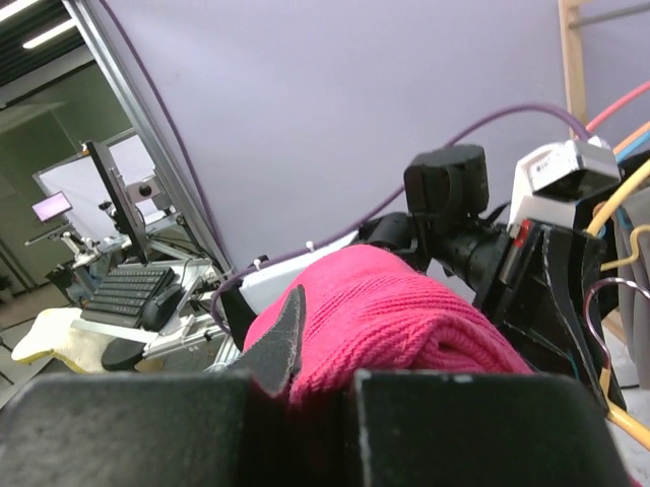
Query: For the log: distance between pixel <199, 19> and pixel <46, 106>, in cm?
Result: Around 459.3 cm.
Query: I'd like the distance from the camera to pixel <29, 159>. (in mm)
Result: Depth: 4385 mm.
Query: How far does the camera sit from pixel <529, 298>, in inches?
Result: 11.1 in, roughly.
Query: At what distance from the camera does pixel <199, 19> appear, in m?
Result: 0.666 m or so.
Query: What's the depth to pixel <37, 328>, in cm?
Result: Roughly 191.3 cm.
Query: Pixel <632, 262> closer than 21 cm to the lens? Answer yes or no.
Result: no
